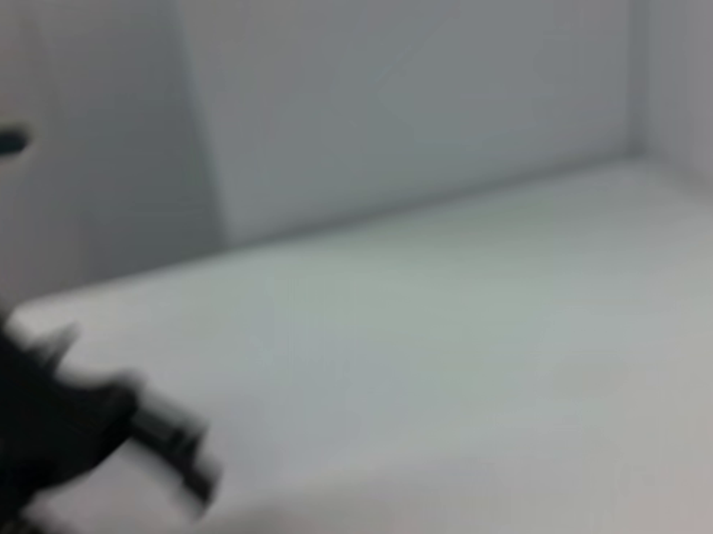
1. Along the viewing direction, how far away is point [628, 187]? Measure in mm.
770 mm
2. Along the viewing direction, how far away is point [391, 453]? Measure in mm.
496 mm
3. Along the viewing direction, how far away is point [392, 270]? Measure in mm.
705 mm
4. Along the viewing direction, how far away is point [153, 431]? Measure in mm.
410 mm
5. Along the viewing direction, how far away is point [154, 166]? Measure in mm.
1142 mm
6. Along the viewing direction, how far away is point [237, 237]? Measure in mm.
805 mm
